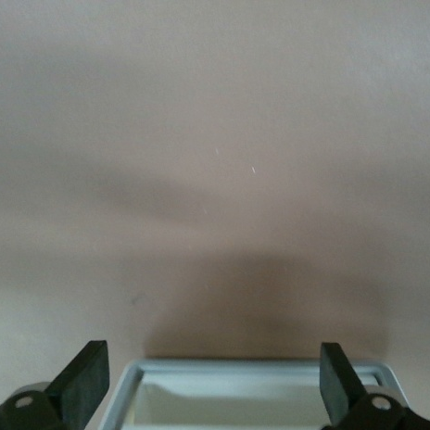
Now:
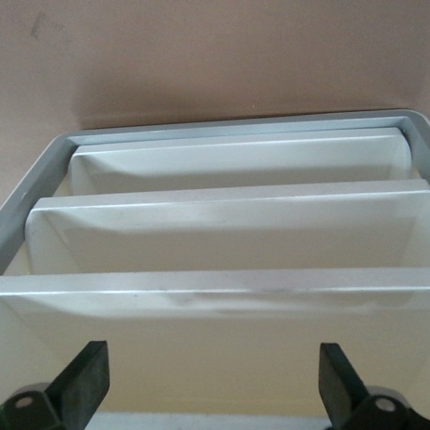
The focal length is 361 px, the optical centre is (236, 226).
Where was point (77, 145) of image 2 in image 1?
[143, 370]
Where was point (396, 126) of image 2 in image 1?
[372, 374]
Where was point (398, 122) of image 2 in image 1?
[374, 372]
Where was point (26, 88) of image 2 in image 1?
[114, 329]
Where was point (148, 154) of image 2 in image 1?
[196, 383]
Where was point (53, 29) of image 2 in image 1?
[146, 300]
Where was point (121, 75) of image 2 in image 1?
[184, 327]
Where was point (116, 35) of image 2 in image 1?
[187, 307]
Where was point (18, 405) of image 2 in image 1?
on the gripper
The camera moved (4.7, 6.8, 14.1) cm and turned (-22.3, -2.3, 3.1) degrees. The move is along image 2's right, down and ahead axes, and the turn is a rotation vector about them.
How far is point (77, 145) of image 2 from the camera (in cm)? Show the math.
Same point in image 1: (143, 370)
Lens distortion: small
Without the rotation = (143, 370) rotated by (22.3, 2.3, -3.1) degrees = (168, 226)
Parallax in x = 168 − 77 = 91 px
Pixels from centre = 168 − 236 = -68 px
Depth = (focal length × move right − pixels from centre × move ahead) ÷ parallax = (361 × 4.7 − (-68) × 14.1) ÷ 91 = (1696.7 − (-958.8)) ÷ 91 = 2655.5 ÷ 91 = 29.2 cm
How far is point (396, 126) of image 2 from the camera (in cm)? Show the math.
Same point in image 1: (372, 374)
Lens distortion: small
Without the rotation = (372, 374) rotated by (22.3, 2.3, -3.1) degrees = (382, 220)
Parallax in y = 220 − 126 = 94 px
Pixels from centre = 220 − 226 = -6 px
Depth = (focal length × move down − pixels from centre × move ahead) ÷ parallax = (361 × 6.8 − (-6) × 14.1) ÷ 94 = (2454.8 − (-84.6)) ÷ 94 = 2539.4 ÷ 94 = 27.0 cm
